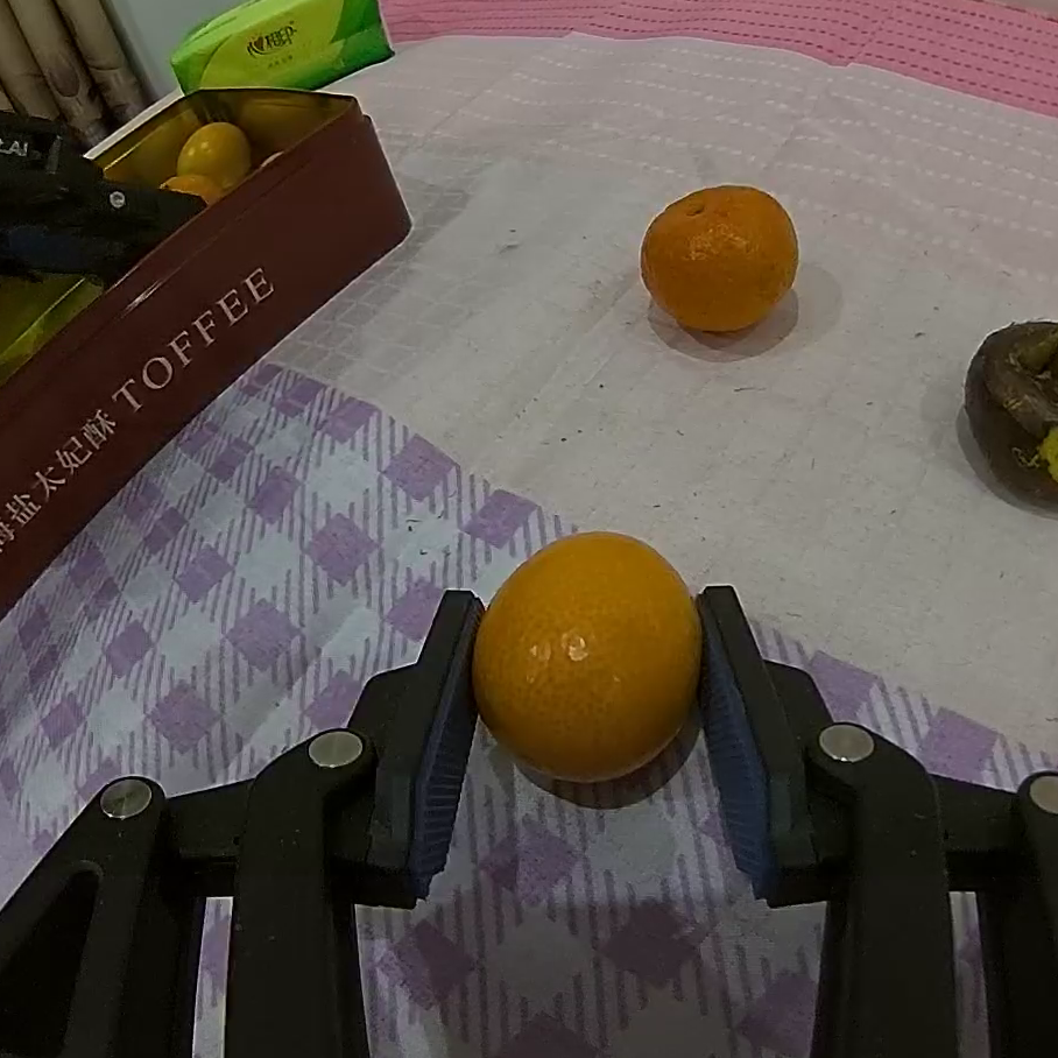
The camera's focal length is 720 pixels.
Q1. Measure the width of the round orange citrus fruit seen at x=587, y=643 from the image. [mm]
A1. 33 millimeters

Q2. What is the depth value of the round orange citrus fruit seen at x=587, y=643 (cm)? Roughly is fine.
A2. 10 centimeters

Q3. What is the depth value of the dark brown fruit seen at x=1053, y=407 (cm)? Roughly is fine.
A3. 11 centimeters

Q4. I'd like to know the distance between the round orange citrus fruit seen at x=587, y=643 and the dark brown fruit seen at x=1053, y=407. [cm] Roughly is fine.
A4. 10 centimeters

